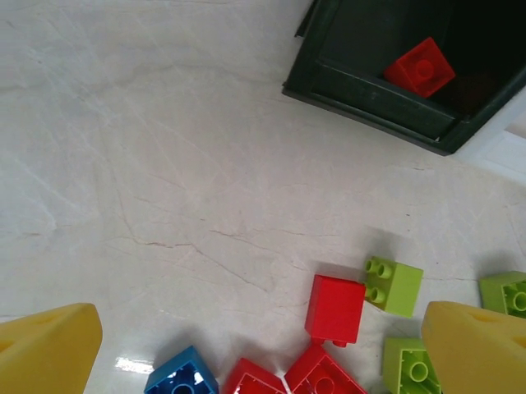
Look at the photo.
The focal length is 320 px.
> To place the blue lego at 185,375 at the lime brick at 393,282, which direction across the image would it travel, left or right?
right
> Tell me if the red lego at 422,70 is on the right or left side of the gripper as shown in the photo.
right
> Would a 11 centimeters advance of the gripper leave its fingertips short of the spot where they're even with the red lego at 422,70? (yes/no)
yes
